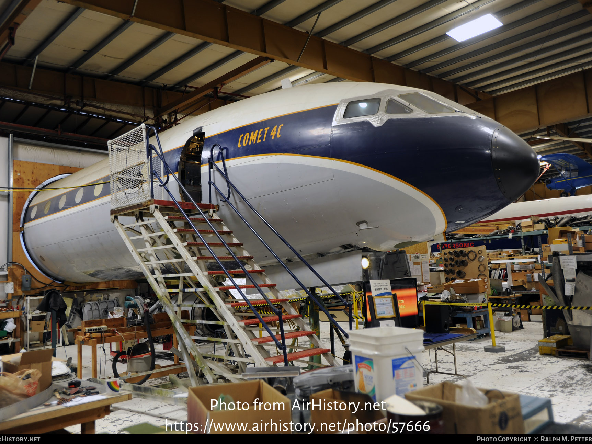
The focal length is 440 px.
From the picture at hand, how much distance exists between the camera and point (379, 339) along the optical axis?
114 inches

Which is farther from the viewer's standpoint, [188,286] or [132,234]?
[188,286]

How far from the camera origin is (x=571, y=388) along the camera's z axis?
6.33m

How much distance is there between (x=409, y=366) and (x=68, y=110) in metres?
14.6

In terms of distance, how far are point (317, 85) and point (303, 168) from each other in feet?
5.77

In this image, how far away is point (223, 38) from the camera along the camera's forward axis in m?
10.2

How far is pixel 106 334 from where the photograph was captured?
26.5 ft

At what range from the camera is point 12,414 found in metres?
2.98

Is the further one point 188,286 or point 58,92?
point 58,92

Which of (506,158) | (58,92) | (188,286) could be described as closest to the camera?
(506,158)

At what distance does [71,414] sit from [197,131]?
545 centimetres

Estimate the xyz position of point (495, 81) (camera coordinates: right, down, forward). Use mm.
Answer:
(7319, -5159, 16112)

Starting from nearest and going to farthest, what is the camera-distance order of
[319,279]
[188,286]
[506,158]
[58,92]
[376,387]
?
[376,387] < [506,158] < [319,279] < [188,286] < [58,92]

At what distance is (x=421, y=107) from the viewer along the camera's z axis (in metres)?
6.13

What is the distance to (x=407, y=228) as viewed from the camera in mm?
6295

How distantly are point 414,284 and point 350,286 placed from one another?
2.09 m

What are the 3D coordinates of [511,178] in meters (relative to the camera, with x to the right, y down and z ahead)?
(2.71, -0.55, 5.53)

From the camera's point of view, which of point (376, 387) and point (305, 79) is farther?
point (305, 79)

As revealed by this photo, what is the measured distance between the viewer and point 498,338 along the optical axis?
36.8 feet

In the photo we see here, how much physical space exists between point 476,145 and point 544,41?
10230mm

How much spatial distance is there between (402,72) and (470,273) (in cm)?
686

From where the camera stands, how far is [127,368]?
8.05m

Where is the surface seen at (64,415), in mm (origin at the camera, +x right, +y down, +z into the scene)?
(-1688, 1414, 3221)
